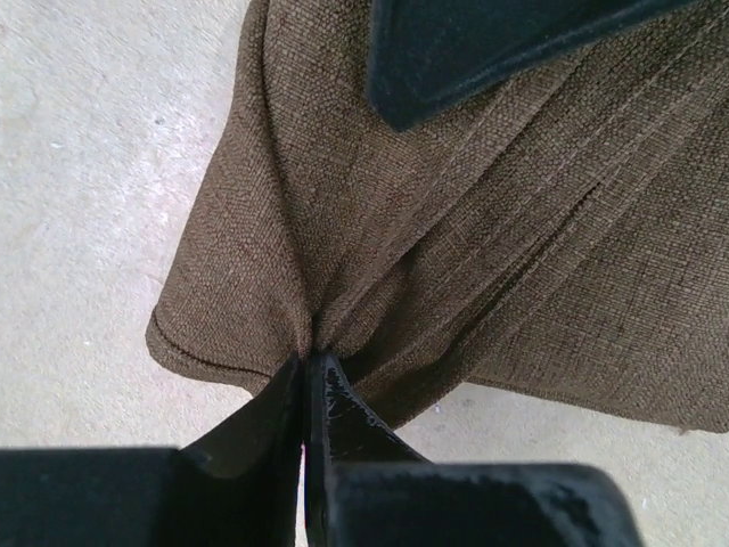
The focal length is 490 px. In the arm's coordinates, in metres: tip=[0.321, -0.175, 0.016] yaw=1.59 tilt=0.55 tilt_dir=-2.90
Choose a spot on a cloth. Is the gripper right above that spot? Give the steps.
Cloth: at (547, 247)
Going straight down, the gripper lands at: (316, 351)
Gap right in the image ≈ 0.062 m
Gap up in the image ≈ 0.038 m
Image right, in the arm's axes = (cos(yaw), sin(yaw)) = (cos(1.59), sin(1.59)) = (-0.019, 1.000)
Image up, in the arm's axes = (-sin(yaw), cos(yaw)) = (-1.000, -0.019)
Move = gap right × image right + gap up × image up = 0.062 × (-0.019, 1.000) + 0.038 × (-1.000, -0.019) = (-0.039, 0.061) m
Target = tip + move = (0.321, -0.175) + (-0.039, 0.061) = (0.282, -0.114) m
Length of the move = √((-0.039)² + 0.061²) = 0.072 m
Lined up (within 0.02 m)? 0.072 ≥ 0.02, so no
